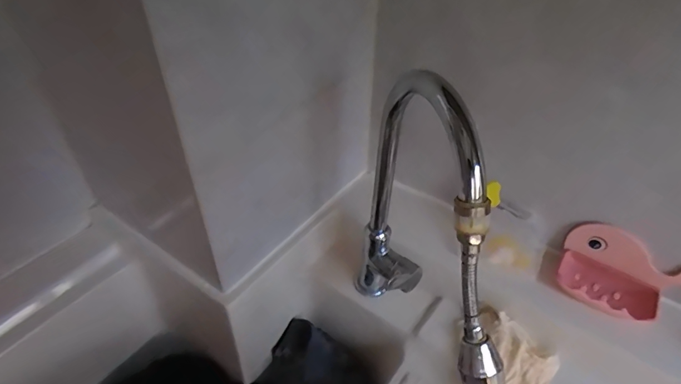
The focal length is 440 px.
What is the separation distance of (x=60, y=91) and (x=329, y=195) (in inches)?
15.85

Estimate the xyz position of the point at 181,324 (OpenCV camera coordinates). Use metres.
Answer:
(-0.290, 0.241, 0.813)

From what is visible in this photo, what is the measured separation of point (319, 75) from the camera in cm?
54.9

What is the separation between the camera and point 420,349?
0.595 meters

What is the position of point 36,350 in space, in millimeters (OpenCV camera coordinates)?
(-433, 226, 642)

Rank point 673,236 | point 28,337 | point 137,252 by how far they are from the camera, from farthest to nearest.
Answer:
1. point 137,252
2. point 28,337
3. point 673,236

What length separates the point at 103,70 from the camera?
59.3 cm

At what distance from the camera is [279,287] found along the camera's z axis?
67.6 cm

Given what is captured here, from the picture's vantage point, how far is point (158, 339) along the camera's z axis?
2.592 ft

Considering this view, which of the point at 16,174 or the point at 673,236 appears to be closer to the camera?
the point at 673,236

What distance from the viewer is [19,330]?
2.056 feet

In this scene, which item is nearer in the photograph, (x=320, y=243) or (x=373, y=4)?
(x=373, y=4)

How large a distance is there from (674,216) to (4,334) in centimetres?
91.1

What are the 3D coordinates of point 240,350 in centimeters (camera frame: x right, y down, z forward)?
(-15.0, 23.9, 66.7)

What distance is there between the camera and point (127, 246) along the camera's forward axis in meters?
0.740

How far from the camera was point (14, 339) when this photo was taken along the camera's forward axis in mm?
617

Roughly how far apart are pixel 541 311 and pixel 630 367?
11.5cm

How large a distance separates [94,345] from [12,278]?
158mm

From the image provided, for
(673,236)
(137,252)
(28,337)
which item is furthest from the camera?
(137,252)

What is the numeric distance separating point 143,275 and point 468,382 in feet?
1.830

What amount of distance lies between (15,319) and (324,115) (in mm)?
539

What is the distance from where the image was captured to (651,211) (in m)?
0.556

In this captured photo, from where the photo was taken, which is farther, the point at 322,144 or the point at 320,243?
the point at 320,243
